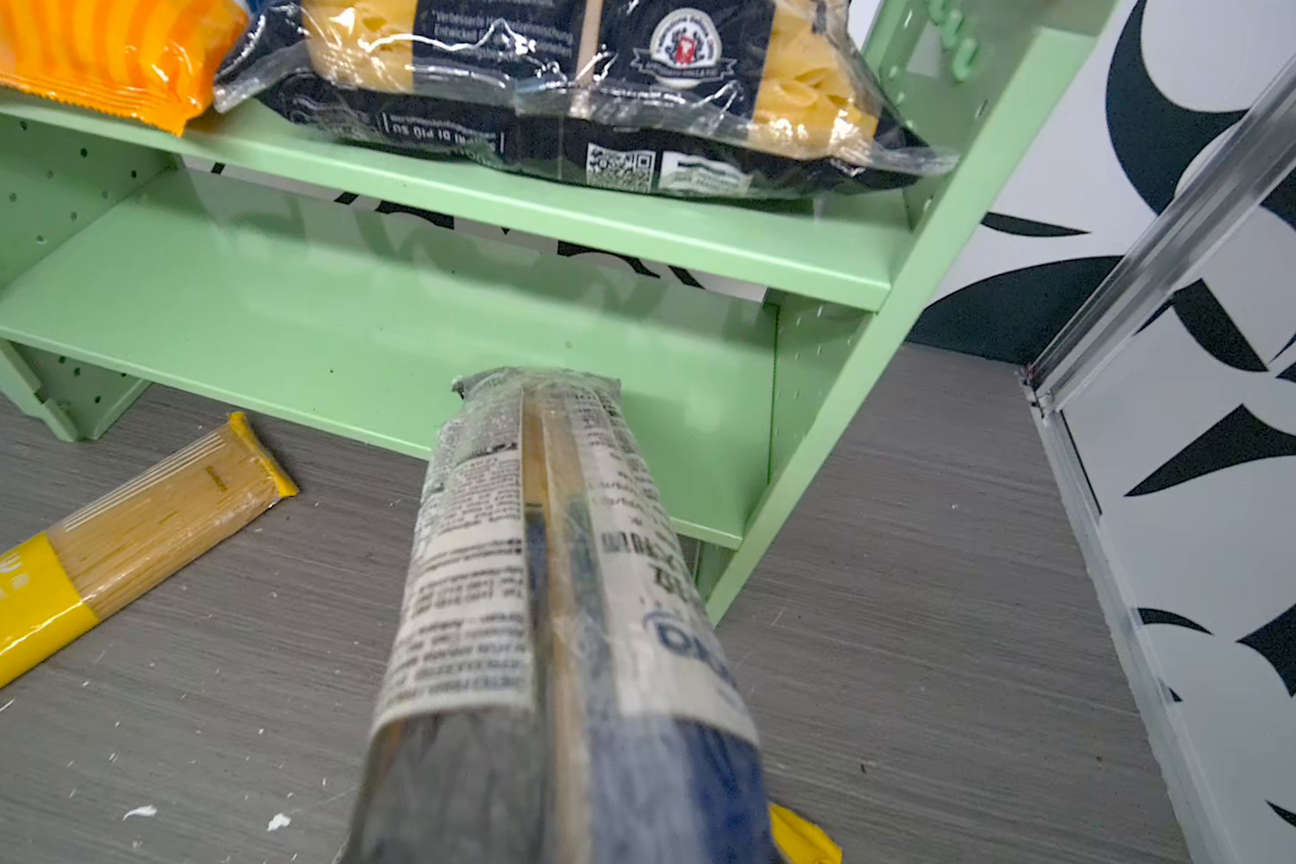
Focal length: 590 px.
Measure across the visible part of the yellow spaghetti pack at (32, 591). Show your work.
Physical size ≈ 6.9 cm
Endpoints: (7, 553), (67, 643)
Apparent size = sqrt((67 - 7)^2 + (643 - 553)^2) = 108 px
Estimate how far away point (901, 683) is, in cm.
39.6
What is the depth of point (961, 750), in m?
0.373
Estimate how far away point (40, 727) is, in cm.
34.9
